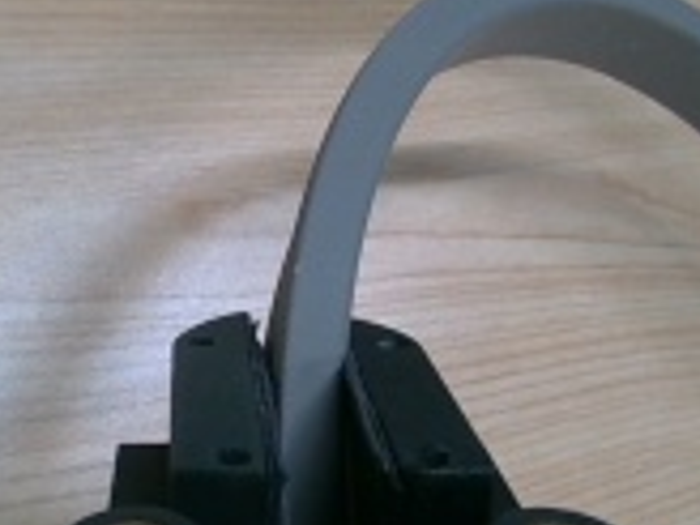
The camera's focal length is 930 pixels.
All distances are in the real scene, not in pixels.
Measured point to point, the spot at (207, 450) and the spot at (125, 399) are 6.1 cm apart.
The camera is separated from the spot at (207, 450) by 7.5 cm.
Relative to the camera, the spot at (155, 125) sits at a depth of 15.4 cm.
